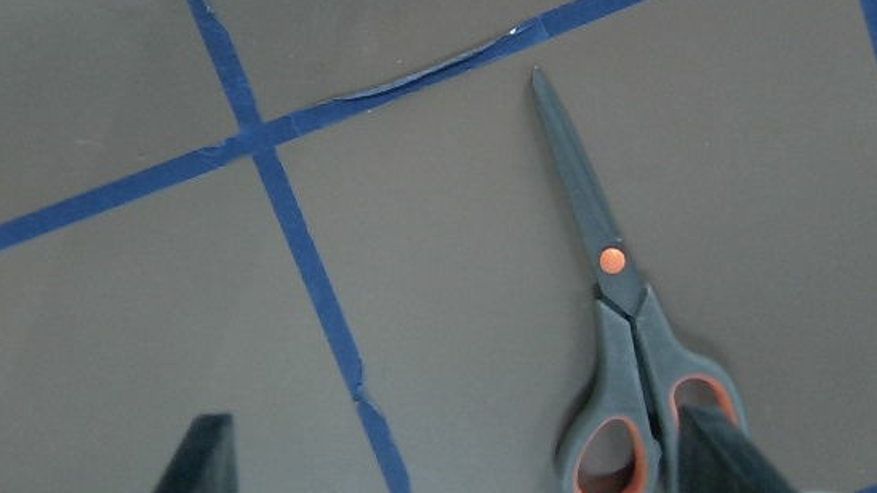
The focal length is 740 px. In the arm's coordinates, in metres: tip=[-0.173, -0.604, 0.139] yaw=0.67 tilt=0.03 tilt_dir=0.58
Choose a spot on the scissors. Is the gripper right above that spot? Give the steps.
Scissors: pixel (644, 368)
Going straight down, the gripper lands at: (421, 269)
Offset right in the picture ≈ 0.089 m
Offset up in the picture ≈ -0.042 m
Picture right, in the arm's axes = (cos(yaw), sin(yaw)) = (cos(0.67), sin(0.67)) = (0.784, 0.621)
Picture up, in the arm's axes = (-sin(yaw), cos(yaw)) = (-0.621, 0.784)
Move = offset right × picture right + offset up × picture up = 0.089 × (0.784, 0.621) + (-0.042) × (-0.621, 0.784) = (0.096, 0.022) m
New position = tip + move = (-0.173, -0.604) + (0.096, 0.022) = (-0.077, -0.582) m
Length of the move = √(0.096² + 0.022²) = 0.098 m
Lined up (within 0.02 m)? 0.098 ≥ 0.02, so no
